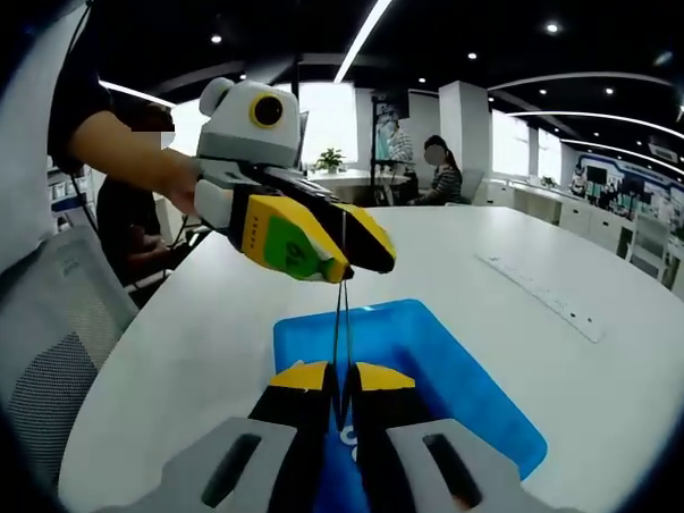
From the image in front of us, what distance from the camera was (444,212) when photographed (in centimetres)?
75.5

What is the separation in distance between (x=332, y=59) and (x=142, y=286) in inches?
160.92

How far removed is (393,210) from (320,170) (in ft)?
8.751

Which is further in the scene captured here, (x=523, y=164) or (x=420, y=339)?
(x=523, y=164)

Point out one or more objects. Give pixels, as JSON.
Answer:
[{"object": "tweezers", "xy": [340, 320]}]

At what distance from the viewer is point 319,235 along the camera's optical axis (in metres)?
0.093

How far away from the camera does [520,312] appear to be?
239 mm

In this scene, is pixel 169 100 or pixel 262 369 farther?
pixel 169 100

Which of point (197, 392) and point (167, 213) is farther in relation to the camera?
point (167, 213)

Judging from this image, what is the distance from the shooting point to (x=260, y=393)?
164 millimetres

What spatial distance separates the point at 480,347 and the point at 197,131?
5.118 meters

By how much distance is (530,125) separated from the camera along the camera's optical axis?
3.899 m

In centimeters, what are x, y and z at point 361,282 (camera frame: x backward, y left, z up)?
(-33.8, -2.7, -3.6)

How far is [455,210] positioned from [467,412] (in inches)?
31.37

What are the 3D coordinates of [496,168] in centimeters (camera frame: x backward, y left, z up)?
(-413.3, -331.8, 189.3)

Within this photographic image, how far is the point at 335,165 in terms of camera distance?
10.215 feet

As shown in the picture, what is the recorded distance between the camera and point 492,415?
0.097 m

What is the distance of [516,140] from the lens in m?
4.012
